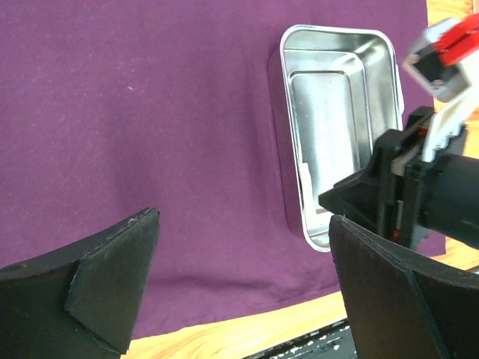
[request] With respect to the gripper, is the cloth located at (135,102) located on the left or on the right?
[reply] Left.
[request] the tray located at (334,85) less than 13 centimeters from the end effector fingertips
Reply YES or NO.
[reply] NO.
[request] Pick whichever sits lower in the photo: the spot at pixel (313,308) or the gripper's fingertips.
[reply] The spot at pixel (313,308) is lower in the photo.
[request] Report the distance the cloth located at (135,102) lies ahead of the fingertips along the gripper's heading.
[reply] It's 15 centimeters.
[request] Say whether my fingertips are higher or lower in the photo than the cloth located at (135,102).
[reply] In the photo, the fingertips appear lower than the cloth located at (135,102).
